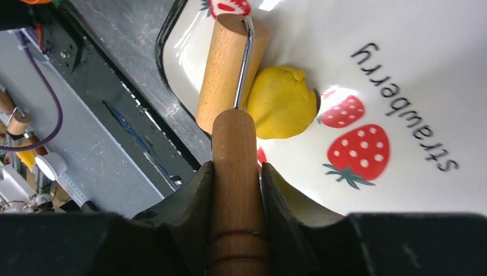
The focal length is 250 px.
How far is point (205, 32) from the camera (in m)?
0.223
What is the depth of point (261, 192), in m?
0.126
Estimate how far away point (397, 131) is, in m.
0.182
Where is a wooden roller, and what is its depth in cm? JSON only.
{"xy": [228, 38], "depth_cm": 16.6}
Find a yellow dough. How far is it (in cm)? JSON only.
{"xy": [281, 102], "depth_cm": 19.0}
